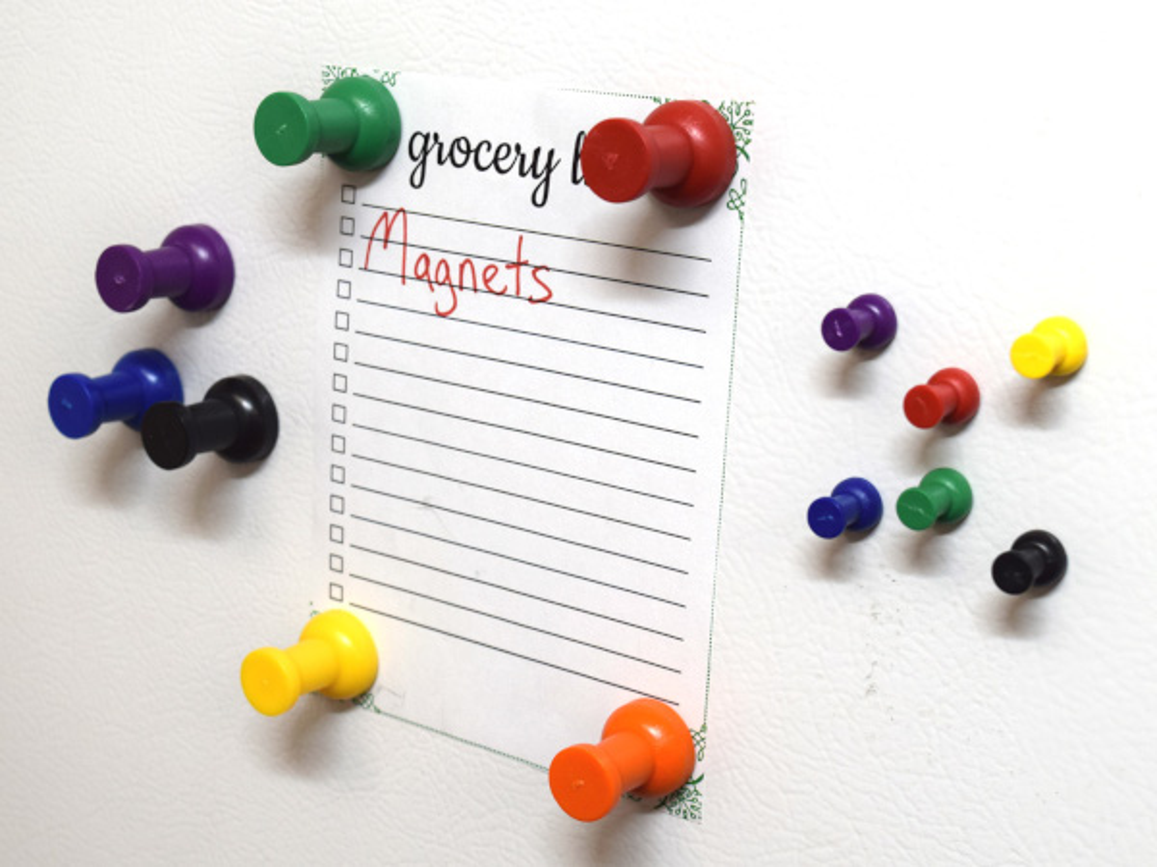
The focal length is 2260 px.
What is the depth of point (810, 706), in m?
0.40
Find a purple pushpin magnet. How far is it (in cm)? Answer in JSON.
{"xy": [168, 272], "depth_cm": 44.6}
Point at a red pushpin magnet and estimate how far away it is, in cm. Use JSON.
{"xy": [662, 157], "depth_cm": 38.1}
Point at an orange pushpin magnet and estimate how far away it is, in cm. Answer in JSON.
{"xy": [623, 761], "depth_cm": 40.3}
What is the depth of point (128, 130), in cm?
46.4
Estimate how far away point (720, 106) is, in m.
0.39
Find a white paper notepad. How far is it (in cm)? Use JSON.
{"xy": [527, 420], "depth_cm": 42.3}
